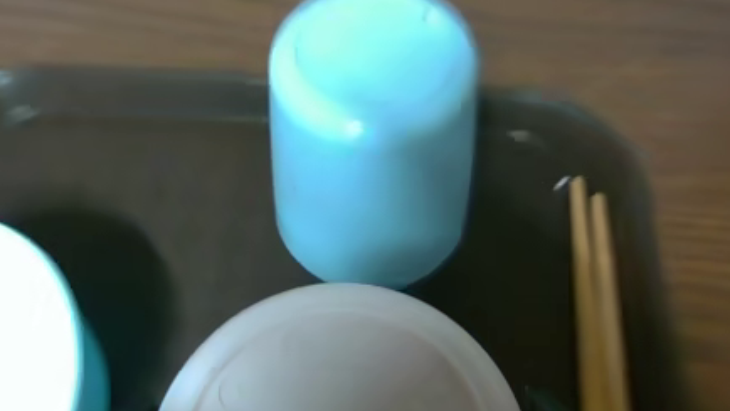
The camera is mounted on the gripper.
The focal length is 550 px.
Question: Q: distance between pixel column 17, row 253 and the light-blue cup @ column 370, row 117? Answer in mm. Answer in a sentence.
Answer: A straight line from pixel column 17, row 253 to the light-blue cup @ column 370, row 117 would be 122 mm long.

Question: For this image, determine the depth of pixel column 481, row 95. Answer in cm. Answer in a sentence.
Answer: Seen from the camera, pixel column 481, row 95 lies at a depth of 24.3 cm.

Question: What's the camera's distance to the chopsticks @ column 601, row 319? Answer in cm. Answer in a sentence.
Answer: From where the picture was taken, the chopsticks @ column 601, row 319 is about 19.0 cm away.

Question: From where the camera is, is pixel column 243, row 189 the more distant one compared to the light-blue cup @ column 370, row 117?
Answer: Yes.

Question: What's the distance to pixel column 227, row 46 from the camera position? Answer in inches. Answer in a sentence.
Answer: Pixel column 227, row 46 is at a depth of 10.6 in.

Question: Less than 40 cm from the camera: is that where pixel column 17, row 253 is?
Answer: Yes.

